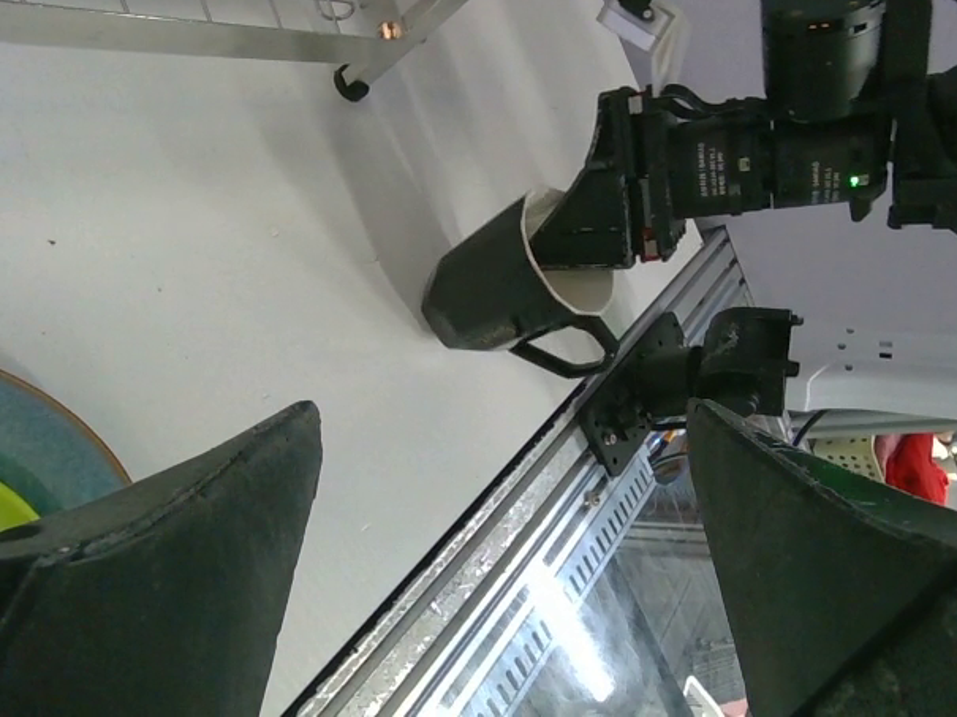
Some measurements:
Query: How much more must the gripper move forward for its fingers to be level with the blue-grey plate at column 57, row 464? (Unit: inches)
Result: 1.6
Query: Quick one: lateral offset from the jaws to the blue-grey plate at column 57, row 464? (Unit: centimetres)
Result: 18.3 left
